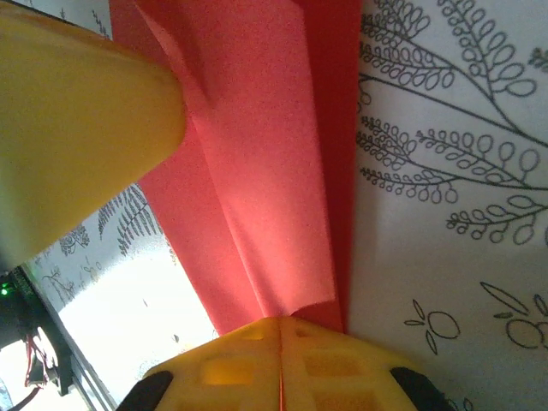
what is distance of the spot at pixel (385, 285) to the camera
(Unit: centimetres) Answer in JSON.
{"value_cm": 7.0}

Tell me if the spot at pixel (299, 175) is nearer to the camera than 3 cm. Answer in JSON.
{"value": false}

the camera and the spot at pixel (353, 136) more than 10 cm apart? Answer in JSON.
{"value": false}

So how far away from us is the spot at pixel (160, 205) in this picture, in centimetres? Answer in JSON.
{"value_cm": 11.3}

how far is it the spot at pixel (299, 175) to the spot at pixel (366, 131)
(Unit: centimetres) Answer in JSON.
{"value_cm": 1.6}

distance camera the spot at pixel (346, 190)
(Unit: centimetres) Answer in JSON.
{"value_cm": 6.9}

